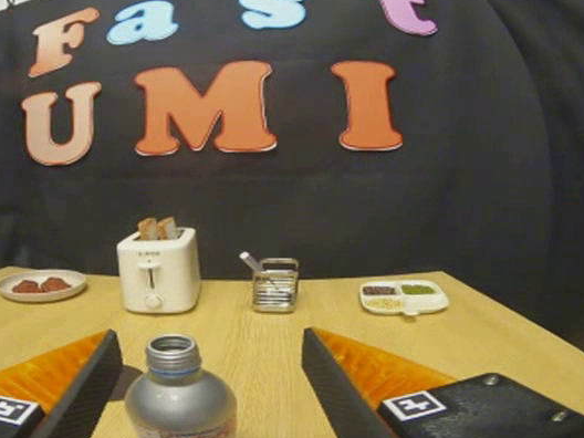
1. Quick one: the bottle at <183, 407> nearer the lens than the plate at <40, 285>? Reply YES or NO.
YES.
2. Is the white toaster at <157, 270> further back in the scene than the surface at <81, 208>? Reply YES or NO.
NO.
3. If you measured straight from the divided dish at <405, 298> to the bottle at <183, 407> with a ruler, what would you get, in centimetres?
They're about 51.6 centimetres apart.
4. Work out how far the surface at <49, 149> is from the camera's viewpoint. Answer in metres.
Close to 0.867 metres.
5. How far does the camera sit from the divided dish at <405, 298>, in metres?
0.618 metres from the camera.
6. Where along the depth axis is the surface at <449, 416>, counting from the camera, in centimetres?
About 7.5 centimetres from the camera.
